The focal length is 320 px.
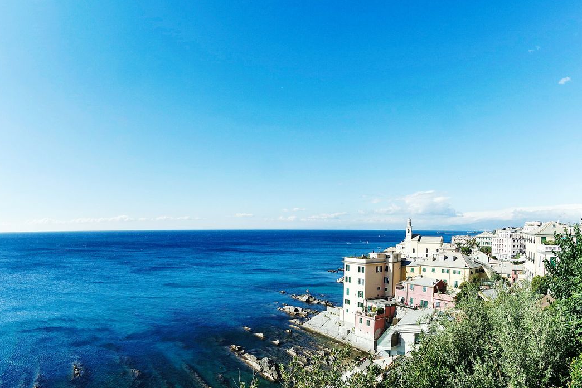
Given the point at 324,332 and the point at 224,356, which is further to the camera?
the point at 324,332

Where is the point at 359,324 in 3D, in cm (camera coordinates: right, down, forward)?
(895, 1756, 4313)

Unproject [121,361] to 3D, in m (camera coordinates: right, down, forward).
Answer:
(-20.98, 20.73, 37.72)

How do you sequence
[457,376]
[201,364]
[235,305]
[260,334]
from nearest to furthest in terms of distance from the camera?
[457,376]
[201,364]
[260,334]
[235,305]

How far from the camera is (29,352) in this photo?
38.9m

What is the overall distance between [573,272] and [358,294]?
1112 inches

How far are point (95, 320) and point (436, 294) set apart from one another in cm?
5532

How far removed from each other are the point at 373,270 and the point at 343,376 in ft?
67.3

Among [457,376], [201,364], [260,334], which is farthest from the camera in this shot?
[260,334]

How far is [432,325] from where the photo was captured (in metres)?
27.2

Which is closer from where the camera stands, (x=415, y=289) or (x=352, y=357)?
(x=352, y=357)

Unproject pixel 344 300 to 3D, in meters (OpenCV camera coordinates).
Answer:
(8.25, 17.15, 51.14)

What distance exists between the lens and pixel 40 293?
7093cm

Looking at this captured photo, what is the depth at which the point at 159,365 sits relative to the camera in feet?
121

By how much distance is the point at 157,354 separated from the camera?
1574 inches

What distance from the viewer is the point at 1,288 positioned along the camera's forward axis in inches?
2918

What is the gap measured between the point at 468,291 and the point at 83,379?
41113mm

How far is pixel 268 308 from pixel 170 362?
86.6 feet

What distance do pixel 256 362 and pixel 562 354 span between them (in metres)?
29.6

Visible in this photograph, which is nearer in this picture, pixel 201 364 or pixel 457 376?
pixel 457 376

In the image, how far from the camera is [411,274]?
182 ft

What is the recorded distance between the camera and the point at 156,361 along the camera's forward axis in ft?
125

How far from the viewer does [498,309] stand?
927 inches
